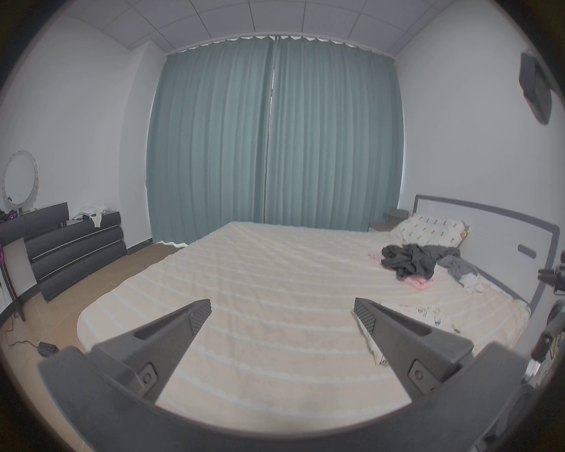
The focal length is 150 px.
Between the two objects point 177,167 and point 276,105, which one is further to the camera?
point 177,167

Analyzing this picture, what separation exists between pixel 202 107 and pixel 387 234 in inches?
98.34

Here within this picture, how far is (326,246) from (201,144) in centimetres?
171.8

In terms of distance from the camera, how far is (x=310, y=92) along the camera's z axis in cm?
136.3

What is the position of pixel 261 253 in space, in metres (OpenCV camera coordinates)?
(-0.118, 0.156, 0.866)

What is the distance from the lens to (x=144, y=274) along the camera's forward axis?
0.521 m

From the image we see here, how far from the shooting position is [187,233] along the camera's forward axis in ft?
5.844

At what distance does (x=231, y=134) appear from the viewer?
58.69 inches

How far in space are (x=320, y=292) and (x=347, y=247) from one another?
57.3cm

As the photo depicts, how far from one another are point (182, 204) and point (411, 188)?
9.018 ft

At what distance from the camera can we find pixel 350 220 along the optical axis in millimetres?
1730

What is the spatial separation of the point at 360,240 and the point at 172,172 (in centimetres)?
218.7

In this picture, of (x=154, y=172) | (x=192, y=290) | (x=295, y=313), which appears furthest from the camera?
(x=154, y=172)

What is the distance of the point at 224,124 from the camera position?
4.790 feet

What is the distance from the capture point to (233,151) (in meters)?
1.535

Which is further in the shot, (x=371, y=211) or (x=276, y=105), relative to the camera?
(x=371, y=211)

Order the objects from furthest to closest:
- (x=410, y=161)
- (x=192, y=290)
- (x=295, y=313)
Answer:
(x=410, y=161)
(x=192, y=290)
(x=295, y=313)

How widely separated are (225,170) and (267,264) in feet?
4.239

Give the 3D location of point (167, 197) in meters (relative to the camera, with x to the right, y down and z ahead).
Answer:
(-1.454, -0.371, 1.650)

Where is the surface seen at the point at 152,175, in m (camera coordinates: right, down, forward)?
(-1.709, -0.671, 1.577)

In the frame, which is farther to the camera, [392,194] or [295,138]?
[392,194]

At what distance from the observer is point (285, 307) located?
464 mm

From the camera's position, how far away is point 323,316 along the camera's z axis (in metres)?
0.425
